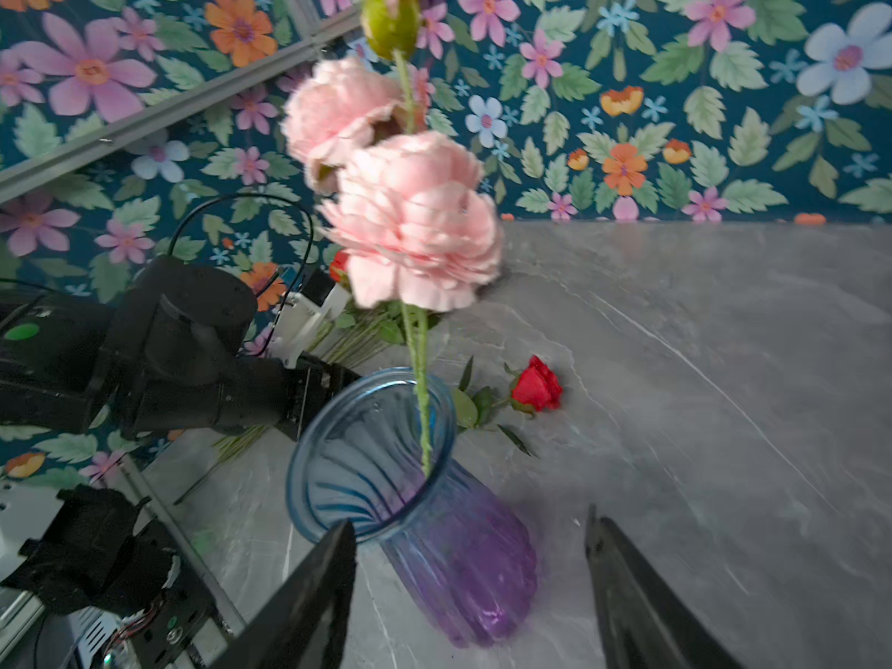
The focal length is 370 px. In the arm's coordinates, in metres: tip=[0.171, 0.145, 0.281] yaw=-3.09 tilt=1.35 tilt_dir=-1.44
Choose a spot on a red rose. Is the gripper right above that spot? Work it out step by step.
Red rose: pixel (536, 391)
Going straight down, the gripper lands: below the picture
Gap right in the picture ≈ -0.002 m
Gap up in the picture ≈ 0.232 m
Picture right, in the arm's axes = (cos(yaw), sin(yaw)) = (cos(-3.09), sin(-3.09)) = (-0.999, -0.052)
Picture up, in the arm's axes = (-sin(yaw), cos(yaw)) = (0.052, -0.999)
Move = gap right × picture right + gap up × picture up = -0.002 × (-0.999, -0.052) + 0.232 × (0.052, -0.999) = (0.014, -0.232) m
Goal = tip + move = (0.171, 0.145) + (0.014, -0.232) = (0.185, -0.087) m
Distance to move = √(0.014² + (-0.232)²) = 0.232 m
Lined up (within 0.02 m)? 0.232 ≥ 0.02, so no
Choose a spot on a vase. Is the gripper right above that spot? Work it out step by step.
Vase: pixel (409, 507)
Going straight down, the gripper lands: below the picture
Gap right in the picture ≈ -0.048 m
Gap up in the picture ≈ 0.040 m
Picture right, in the arm's axes = (cos(yaw), sin(yaw)) = (cos(-3.09), sin(-3.09)) = (-0.999, -0.052)
Picture up, in the arm's axes = (-sin(yaw), cos(yaw)) = (0.052, -0.999)
Move = gap right × picture right + gap up × picture up = -0.048 × (-0.999, -0.052) + 0.040 × (0.052, -0.999) = (0.050, -0.037) m
Goal = tip + move = (0.171, 0.145) + (0.050, -0.037) = (0.221, 0.108) m
Distance to move = √(0.050² + (-0.037)²) = 0.062 m
Lined up (within 0.02 m)? 0.062 ≥ 0.02, so no
